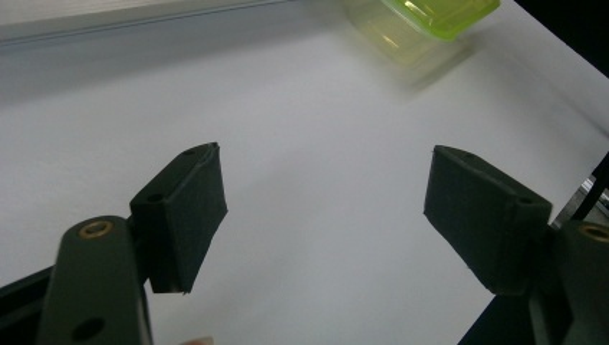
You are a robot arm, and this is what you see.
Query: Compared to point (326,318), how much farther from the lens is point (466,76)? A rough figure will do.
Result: In this image, point (466,76) is behind point (326,318) by roughly 160 mm.
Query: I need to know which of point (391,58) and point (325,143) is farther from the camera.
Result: Out of point (391,58) and point (325,143), the one further from the camera is point (391,58).
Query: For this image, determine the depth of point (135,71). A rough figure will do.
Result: Along the camera's viewing axis, point (135,71) is 206 mm out.
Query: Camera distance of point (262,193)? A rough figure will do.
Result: The camera's distance to point (262,193) comes out to 191 mm.
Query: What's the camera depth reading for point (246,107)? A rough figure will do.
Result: Point (246,107) appears at a camera distance of 220 mm.
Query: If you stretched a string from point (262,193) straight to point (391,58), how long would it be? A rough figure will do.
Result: Straight-line distance, point (262,193) to point (391,58): 198 mm.
